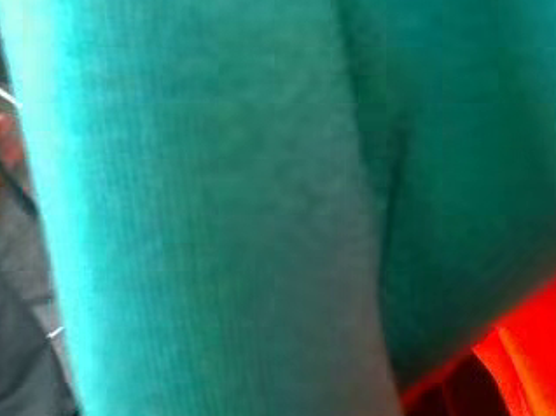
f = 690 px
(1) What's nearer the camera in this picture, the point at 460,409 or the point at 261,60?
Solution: Closer: the point at 261,60
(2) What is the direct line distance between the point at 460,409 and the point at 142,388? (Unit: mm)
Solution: Roughly 34 millimeters.
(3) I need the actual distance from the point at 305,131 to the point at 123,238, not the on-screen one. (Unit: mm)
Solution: The distance is about 15 millimeters.
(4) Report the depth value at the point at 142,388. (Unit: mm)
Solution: 51 millimeters, roughly.
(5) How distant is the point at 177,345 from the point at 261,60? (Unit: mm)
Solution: About 21 millimeters.
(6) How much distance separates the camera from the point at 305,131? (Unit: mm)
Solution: Its depth is about 51 millimeters.
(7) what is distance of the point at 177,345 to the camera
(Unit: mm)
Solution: Around 50 millimeters.
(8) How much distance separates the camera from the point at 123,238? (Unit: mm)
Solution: It's roughly 49 millimeters from the lens.
